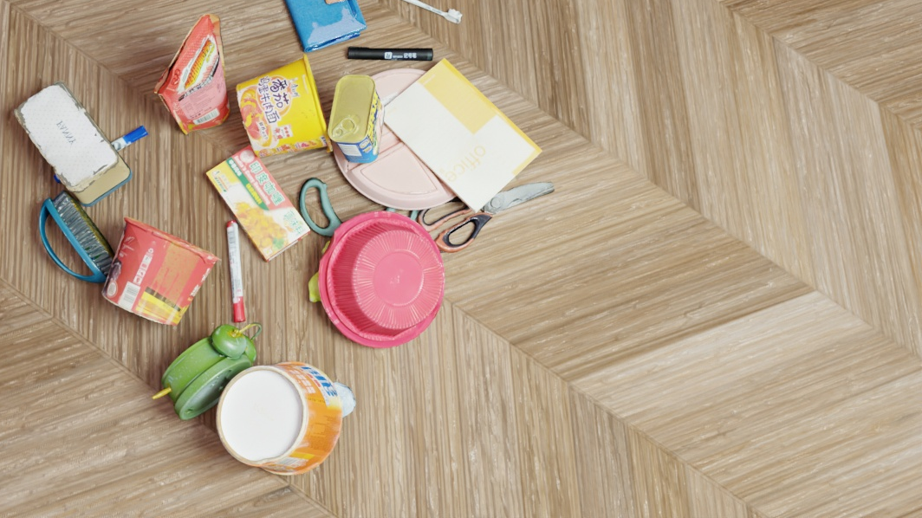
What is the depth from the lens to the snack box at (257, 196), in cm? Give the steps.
Edges: (228, 158), (289, 247)
True span parallel to the image plane: about 15.7 cm
Apparent span = sqrt((289 - 228)^2 + (247 - 158)^2) = 108 px
Focal length: about 800 px
Distance = focal length * true span / apparent span = 800 * 15.7 / 108 = 116.3 cm
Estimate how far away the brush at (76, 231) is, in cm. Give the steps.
Edges: (44, 200), (102, 282)
True span parallel to the image plane: about 13.9 cm
Apparent span = sqrt((102 - 44)^2 + (282 - 200)^2) = 100 px
Distance = focal length * true span / apparent span = 800 * 13.9 / 100 = 111.2 cm
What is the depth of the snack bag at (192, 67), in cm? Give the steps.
Edges: (201, 16), (213, 127)
True span parallel to the image plane: about 15.2 cm
Apparent span = sqrt((213 - 201)^2 + (127 - 16)^2) = 112 px
Distance = focal length * true span / apparent span = 800 * 15.2 / 112 = 108.6 cm
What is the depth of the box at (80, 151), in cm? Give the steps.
Edges: (32, 94), (109, 194)
True span parallel to the image plane: about 17.6 cm
Apparent span = sqrt((109 - 32)^2 + (194 - 94)^2) = 126 px
Distance = focal length * true span / apparent span = 800 * 17.6 / 126 = 111.7 cm
